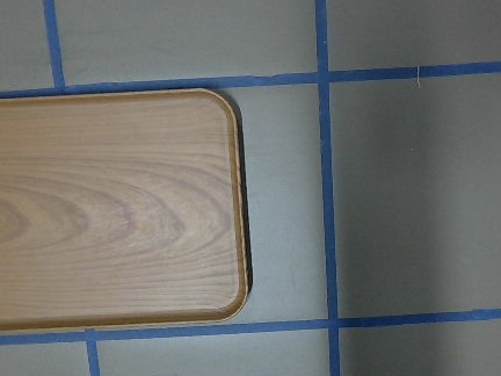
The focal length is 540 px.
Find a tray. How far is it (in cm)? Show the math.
Position in the image: (82, 210)
Endpoints: (79, 95), (90, 326)
Size in pixels = √((90 - 79)² + (326 - 95)²) = 231 px
Actual size ≈ 22.5 cm
Distance = focal length × actual size / size in pixels = 540 × 22.5 / 231 = 52.6 cm
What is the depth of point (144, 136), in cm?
50.2
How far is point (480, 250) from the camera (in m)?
0.523
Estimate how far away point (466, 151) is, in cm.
50.7
